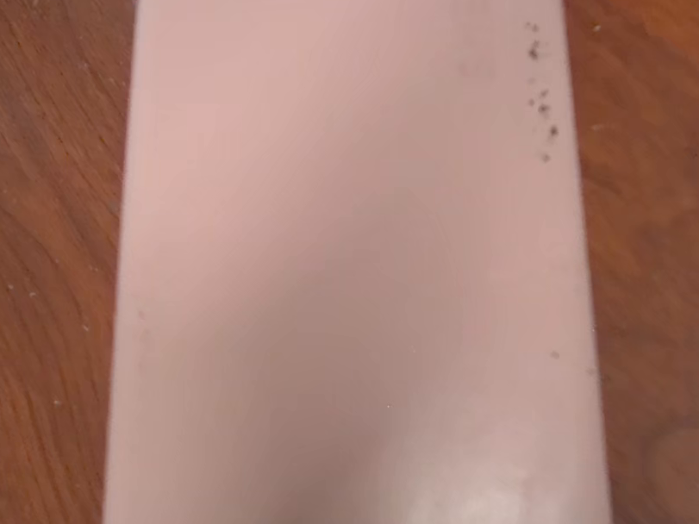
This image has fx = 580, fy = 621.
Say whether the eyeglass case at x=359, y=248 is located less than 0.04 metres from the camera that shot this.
No.
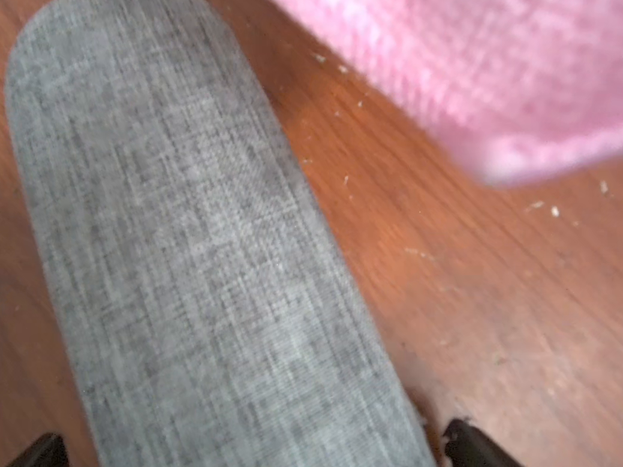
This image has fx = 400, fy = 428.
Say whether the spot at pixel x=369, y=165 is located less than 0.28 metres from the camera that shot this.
Yes.
